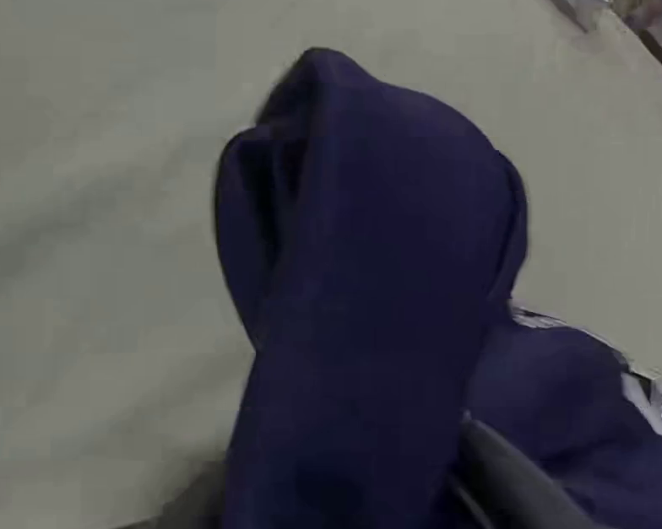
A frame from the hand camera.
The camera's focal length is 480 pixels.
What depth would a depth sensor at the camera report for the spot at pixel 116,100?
203 millimetres
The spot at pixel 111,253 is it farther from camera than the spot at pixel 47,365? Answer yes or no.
Yes
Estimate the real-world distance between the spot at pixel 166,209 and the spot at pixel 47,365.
82 millimetres
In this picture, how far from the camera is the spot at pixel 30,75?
184 millimetres
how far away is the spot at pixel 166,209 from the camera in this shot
199 millimetres
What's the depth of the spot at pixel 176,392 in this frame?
175 millimetres
